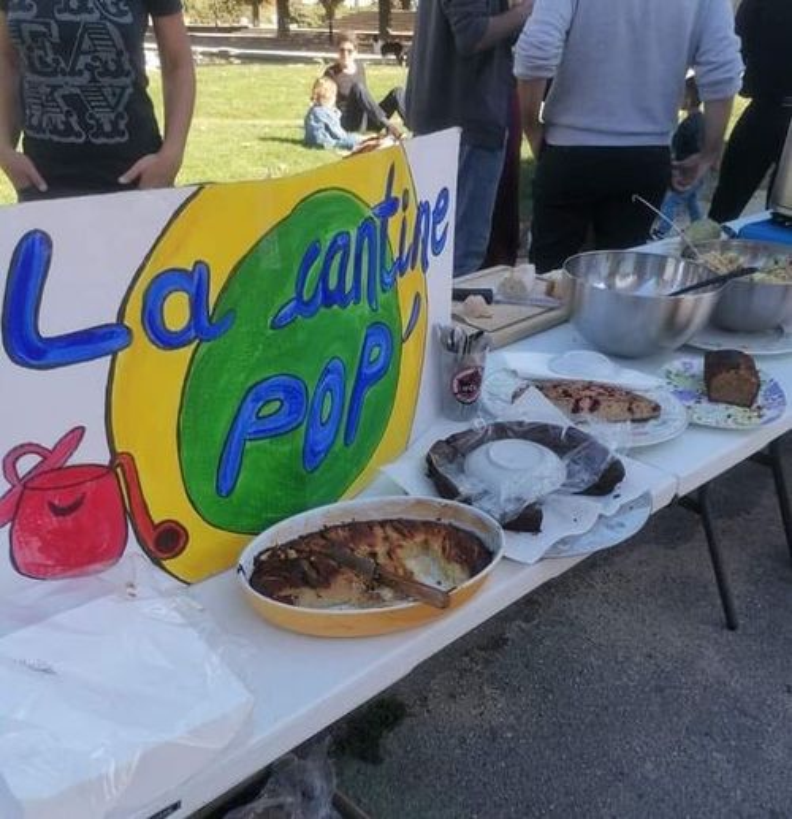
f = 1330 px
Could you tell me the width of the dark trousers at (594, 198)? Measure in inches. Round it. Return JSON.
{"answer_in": 16}
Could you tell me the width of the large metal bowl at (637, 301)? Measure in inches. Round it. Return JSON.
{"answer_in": 10}
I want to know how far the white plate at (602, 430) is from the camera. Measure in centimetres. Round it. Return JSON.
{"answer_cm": 211}
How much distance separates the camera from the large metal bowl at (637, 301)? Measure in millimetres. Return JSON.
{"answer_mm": 2358}
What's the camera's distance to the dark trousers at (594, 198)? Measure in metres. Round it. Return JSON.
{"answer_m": 3.52}
